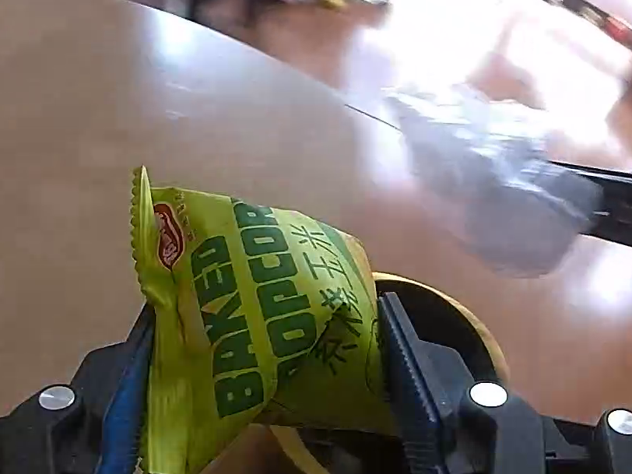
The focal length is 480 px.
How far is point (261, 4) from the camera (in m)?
1.55
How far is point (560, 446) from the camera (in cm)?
6.2
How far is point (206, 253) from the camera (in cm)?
10.8
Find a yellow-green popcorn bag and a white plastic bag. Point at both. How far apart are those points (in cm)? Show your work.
Yellow-green popcorn bag: at (263, 300), depth ≈ 10.0 cm
White plastic bag: at (479, 153), depth ≈ 14.3 cm
Difference across the image ≈ 7.7 cm
Depth difference = 14.3 - 10.0 = 4.3 cm
Total distance = sqrt(difference across the image^2 + depth difference^2) = sqrt(7.7^2 + 4.3^2) = 8.8 cm
